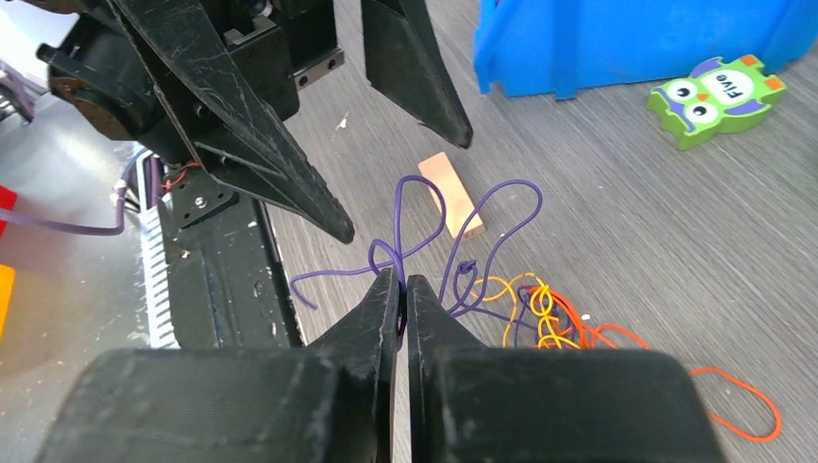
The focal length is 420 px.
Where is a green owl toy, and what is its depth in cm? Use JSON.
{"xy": [720, 101], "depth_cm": 28.0}
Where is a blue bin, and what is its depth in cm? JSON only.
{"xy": [560, 47], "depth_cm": 29.4}
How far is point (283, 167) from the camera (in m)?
0.163
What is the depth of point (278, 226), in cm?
37.9
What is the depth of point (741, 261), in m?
0.254
